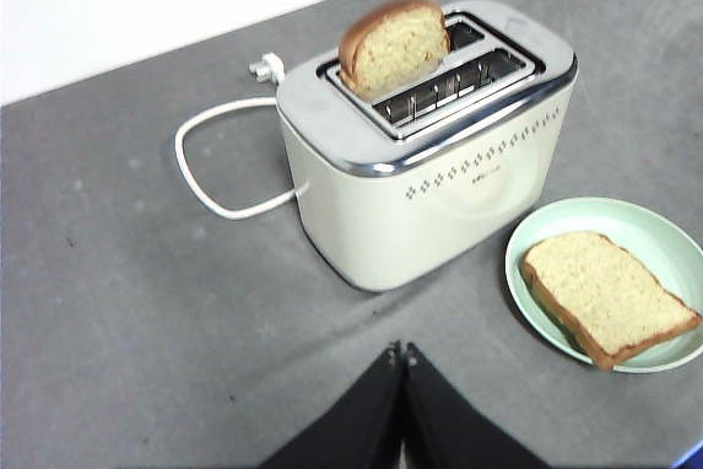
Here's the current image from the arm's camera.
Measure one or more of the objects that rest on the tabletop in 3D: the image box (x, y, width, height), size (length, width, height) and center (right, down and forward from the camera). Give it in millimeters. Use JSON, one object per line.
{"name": "cream toaster", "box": [175, 0, 403, 291], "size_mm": [387, 273, 183], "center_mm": [-6, -99, 557]}

